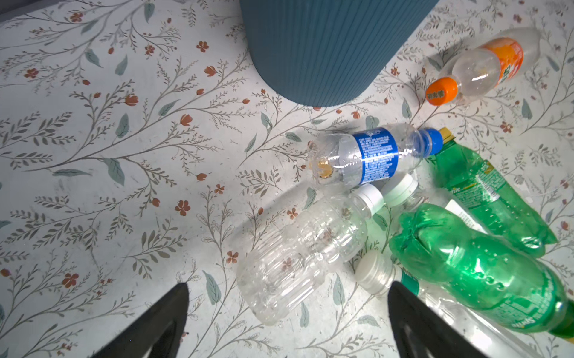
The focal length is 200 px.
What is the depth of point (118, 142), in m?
0.246
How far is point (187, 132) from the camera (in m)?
0.256
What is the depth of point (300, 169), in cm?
25.8
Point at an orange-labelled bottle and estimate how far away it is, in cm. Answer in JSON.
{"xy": [487, 62], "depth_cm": 24.9}
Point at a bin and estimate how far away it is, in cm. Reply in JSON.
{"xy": [326, 52], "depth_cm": 18.9}
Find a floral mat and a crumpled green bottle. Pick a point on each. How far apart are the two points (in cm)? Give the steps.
Floral mat: at (93, 161), depth ≈ 23.8 cm
Crumpled green bottle: at (478, 266), depth ≈ 15.5 cm
Difference across the image ≈ 38.7 cm
Depth difference = 23.8 − 15.5 = 8.3 cm
Straight-line distance = √(difference across the image² + depth difference²) = √(38.7² + 8.3²) = 39.6 cm
